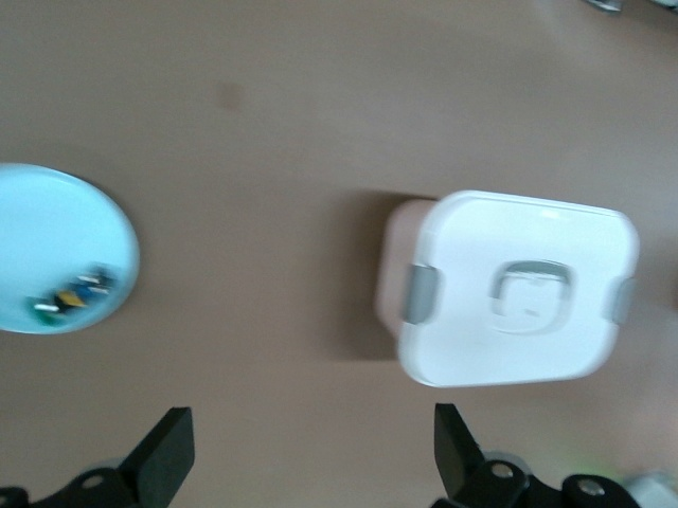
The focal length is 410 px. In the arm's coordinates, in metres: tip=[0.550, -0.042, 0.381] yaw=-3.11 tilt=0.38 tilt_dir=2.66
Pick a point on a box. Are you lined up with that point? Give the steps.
Box: pixel (518, 289)
Going straight down, the gripper lands at: (232, 233)
Gap right in the image ≈ 0.316 m
Gap up in the image ≈ -0.068 m
Image right, in the arm's axes = (cos(yaw), sin(yaw)) = (cos(-3.11), sin(-3.11)) = (-1.000, -0.032)
Image up, in the arm's axes = (-sin(yaw), cos(yaw)) = (0.032, -1.000)
Move = gap right * image right + gap up * image up = 0.316 * (-1.000, -0.032) + (-0.068) * (0.032, -1.000) = (-0.318, 0.058) m
Target = tip + move = (0.550, -0.042) + (-0.318, 0.058) = (0.232, 0.016) m
Distance to move = sqrt((-0.318)^2 + 0.058^2) = 0.323 m
Lined up (within 0.02 m)? 0.323 >= 0.02, so no
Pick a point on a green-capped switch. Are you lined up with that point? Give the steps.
Green-capped switch: pixel (50, 309)
Going straight down, the gripper lands at: (232, 233)
Gap right in the image ≈ -0.200 m
Gap up in the image ≈ -0.059 m
Image right, in the arm's axes = (cos(yaw), sin(yaw)) = (cos(-3.11), sin(-3.11)) = (-1.000, -0.032)
Image up, in the arm's axes = (-sin(yaw), cos(yaw)) = (0.032, -1.000)
Move = gap right * image right + gap up * image up = -0.200 * (-1.000, -0.032) + (-0.059) * (0.032, -1.000) = (0.198, 0.065) m
Target = tip + move = (0.550, -0.042) + (0.198, 0.065) = (0.748, 0.023) m
Distance to move = sqrt(0.198^2 + 0.065^2) = 0.208 m
Lined up (within 0.02 m)? 0.208 >= 0.02, so no
